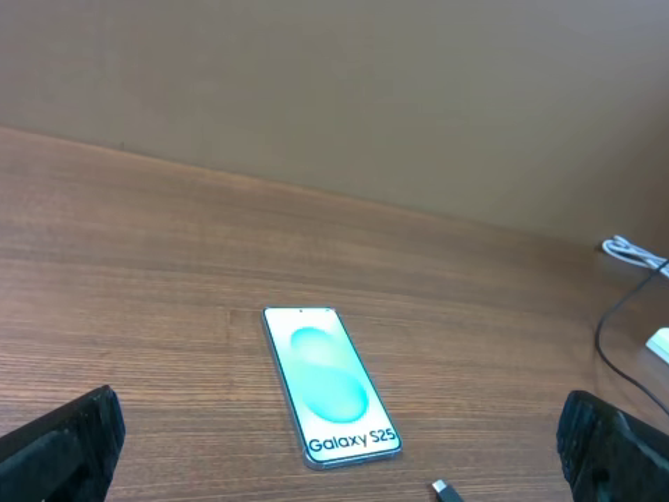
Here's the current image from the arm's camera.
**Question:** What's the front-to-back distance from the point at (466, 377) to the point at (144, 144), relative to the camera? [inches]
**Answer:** 6.4 inches

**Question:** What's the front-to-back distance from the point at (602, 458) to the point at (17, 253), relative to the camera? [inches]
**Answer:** 11.0 inches

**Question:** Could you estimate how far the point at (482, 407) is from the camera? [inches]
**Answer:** 14.8 inches

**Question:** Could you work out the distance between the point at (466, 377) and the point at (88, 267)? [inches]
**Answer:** 13.2 inches

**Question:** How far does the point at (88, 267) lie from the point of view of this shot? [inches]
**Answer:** 14.6 inches

